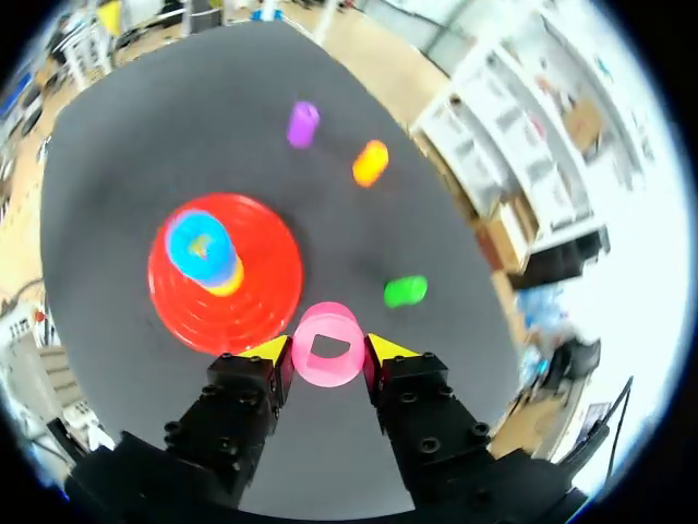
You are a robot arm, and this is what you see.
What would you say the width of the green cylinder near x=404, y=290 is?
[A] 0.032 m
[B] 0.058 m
A
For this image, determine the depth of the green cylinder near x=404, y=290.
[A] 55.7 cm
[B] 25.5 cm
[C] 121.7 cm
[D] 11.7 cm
B
